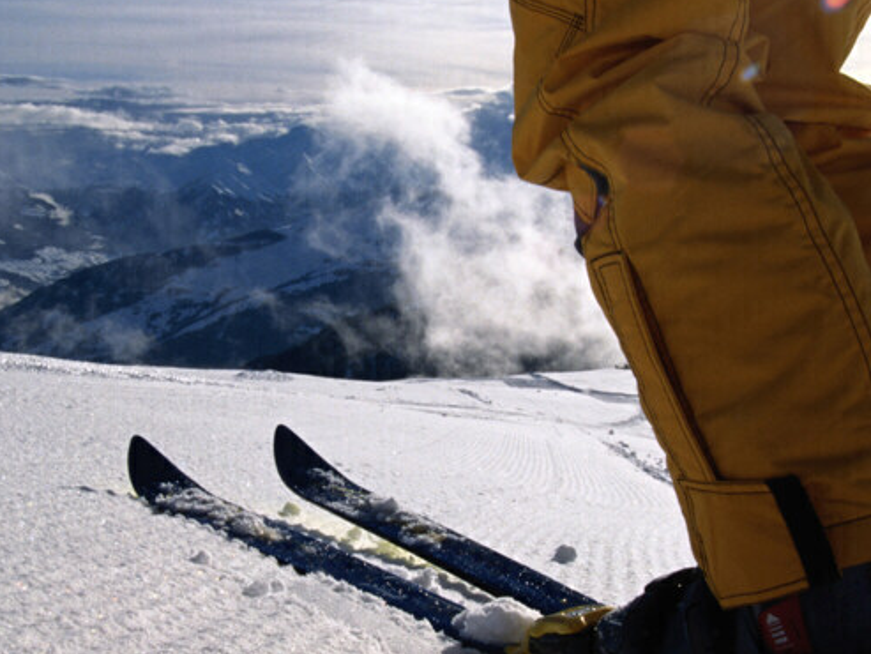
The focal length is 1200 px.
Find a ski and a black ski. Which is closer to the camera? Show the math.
Ski: pixel (416, 531), depth: about 125.2 cm
Black ski: pixel (278, 539), depth: about 111.5 cm
Compare the depths: 111.5 < 125.2
Closer: black ski
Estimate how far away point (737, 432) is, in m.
0.645
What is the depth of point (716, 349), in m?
0.643
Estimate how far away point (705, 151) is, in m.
0.633
